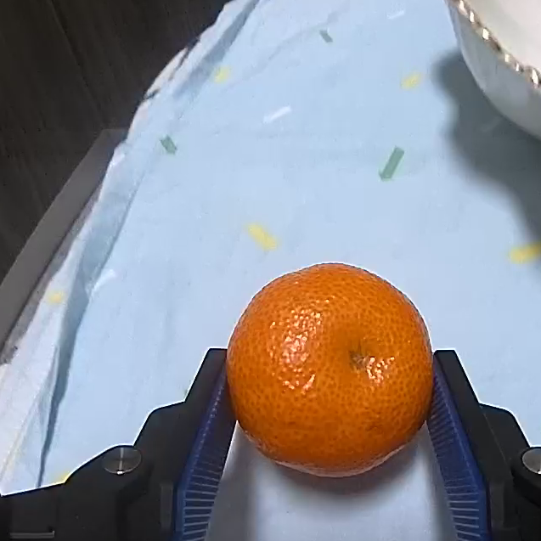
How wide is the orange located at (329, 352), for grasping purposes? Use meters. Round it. 0.04 m
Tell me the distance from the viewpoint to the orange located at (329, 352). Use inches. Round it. 4 in
